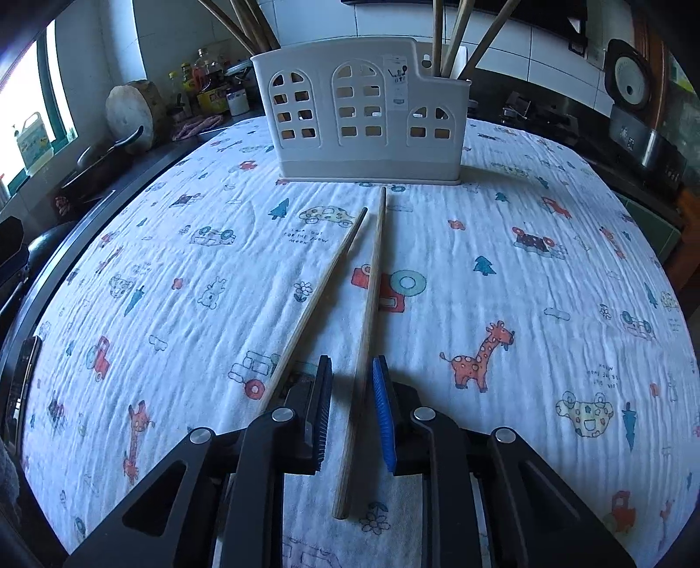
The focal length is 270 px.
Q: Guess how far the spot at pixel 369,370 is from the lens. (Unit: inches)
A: Its depth is about 5.1 inches.
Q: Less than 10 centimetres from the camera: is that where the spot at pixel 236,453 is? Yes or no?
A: Yes.
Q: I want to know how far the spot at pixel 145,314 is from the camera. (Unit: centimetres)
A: 16.7 centimetres, roughly.
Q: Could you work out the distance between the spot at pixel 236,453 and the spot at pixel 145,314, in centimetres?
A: Approximately 16.7 centimetres.
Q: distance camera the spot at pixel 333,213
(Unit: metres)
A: Looks like 0.216 metres.
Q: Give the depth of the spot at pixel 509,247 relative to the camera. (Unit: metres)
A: About 0.178 metres from the camera.
